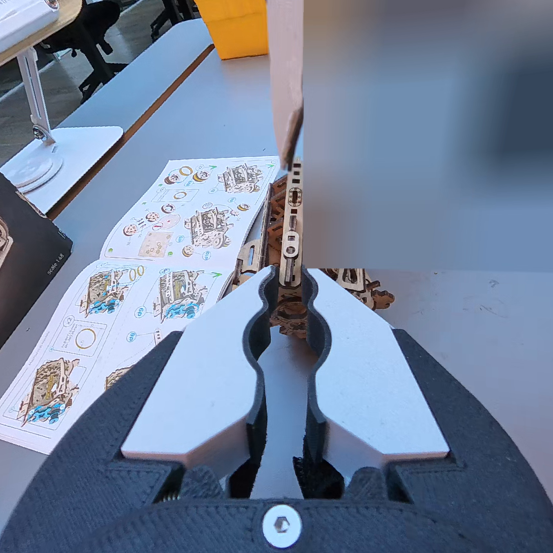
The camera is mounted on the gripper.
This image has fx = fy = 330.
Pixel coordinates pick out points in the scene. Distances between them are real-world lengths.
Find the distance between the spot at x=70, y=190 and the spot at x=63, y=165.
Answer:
5.6 cm
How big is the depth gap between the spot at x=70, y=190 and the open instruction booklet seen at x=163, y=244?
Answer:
11.9 cm
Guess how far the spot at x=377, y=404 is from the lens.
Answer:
7.1 cm
